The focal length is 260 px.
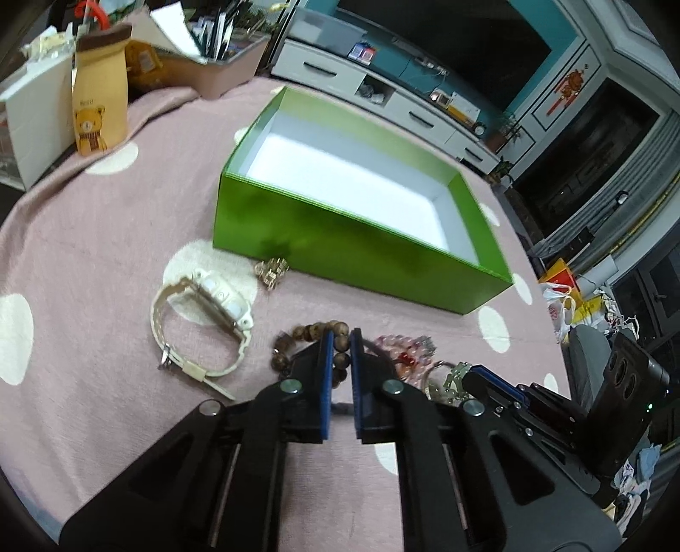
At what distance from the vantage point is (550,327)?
40.1cm

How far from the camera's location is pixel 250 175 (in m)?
0.244

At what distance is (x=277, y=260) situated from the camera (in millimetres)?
191

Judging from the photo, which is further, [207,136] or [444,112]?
[444,112]

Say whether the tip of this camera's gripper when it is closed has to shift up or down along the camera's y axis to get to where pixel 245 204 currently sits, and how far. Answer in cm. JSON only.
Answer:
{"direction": "up", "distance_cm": 7.6}

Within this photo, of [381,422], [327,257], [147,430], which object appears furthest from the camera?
[327,257]

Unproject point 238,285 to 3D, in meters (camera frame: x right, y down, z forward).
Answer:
(-0.074, 0.011, 0.180)

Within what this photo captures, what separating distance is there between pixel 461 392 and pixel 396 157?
0.975 ft

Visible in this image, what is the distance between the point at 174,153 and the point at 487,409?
31.7cm

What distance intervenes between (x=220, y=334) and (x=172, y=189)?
0.143 metres

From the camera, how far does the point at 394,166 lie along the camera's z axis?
0.344m

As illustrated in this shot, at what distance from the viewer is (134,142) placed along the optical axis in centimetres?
19.7

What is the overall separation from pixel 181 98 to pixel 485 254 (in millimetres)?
442

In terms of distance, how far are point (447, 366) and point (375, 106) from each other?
1.877 m

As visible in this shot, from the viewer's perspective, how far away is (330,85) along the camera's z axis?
1.466 metres

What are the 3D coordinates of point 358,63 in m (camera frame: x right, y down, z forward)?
(0.127, -1.370, 1.338)

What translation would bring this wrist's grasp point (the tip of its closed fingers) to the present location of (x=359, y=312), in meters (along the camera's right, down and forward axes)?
(0.017, 0.001, 0.085)

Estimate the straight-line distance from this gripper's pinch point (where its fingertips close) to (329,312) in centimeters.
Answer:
7.3

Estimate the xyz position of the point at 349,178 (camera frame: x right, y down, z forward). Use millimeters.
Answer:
(12, -117, 319)

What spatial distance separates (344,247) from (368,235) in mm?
21

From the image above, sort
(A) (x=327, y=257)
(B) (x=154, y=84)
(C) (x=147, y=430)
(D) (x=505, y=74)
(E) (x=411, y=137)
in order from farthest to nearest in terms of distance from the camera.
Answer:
(D) (x=505, y=74) > (E) (x=411, y=137) > (B) (x=154, y=84) > (A) (x=327, y=257) > (C) (x=147, y=430)

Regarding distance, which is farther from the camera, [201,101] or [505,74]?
[505,74]

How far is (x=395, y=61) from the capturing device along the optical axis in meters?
1.529

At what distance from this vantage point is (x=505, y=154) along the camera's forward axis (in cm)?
210.8

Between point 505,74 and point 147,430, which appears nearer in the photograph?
point 147,430

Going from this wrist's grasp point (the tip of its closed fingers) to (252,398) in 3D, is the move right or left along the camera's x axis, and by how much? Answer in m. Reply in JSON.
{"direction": "left", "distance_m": 0.054}

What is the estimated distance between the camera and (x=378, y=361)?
0.317 ft
